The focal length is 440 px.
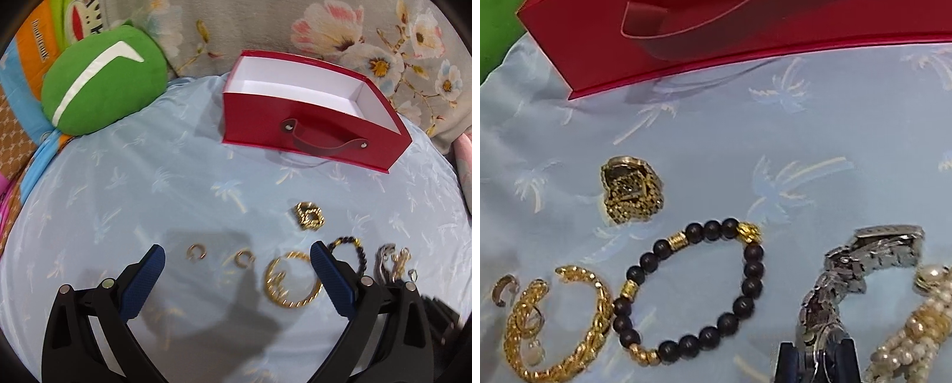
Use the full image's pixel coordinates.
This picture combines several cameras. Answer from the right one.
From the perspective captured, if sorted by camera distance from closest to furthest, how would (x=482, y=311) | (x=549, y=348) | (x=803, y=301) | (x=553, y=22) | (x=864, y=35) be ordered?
(x=803, y=301), (x=549, y=348), (x=482, y=311), (x=864, y=35), (x=553, y=22)

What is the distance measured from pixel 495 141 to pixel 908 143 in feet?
1.09

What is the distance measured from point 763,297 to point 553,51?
266mm

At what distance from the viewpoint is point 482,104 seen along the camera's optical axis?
44.7 centimetres

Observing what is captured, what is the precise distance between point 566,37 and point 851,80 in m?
0.21

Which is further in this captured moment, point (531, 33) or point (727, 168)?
point (531, 33)

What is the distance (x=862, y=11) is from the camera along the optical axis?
243 mm

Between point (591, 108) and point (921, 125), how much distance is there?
0.23 meters

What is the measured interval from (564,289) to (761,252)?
3.89 inches

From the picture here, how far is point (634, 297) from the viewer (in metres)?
0.18

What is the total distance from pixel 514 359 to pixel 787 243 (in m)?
0.14

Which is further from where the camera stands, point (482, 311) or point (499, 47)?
point (499, 47)

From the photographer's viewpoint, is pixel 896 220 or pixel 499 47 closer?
pixel 896 220

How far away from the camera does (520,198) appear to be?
277 mm

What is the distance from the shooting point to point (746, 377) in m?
0.14

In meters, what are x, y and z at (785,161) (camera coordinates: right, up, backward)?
(0.032, 0.015, -0.208)

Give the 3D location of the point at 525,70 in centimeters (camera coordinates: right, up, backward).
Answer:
(-21.3, 13.4, -44.3)

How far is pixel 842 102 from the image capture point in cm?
22.6

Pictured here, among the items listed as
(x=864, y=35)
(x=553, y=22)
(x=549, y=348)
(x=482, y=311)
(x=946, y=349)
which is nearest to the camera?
(x=946, y=349)

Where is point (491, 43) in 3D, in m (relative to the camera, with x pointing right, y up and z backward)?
(-0.311, 0.202, -0.521)

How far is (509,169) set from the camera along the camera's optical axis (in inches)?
12.26

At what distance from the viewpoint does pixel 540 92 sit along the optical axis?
39.1 cm

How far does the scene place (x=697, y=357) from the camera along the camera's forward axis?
152 millimetres
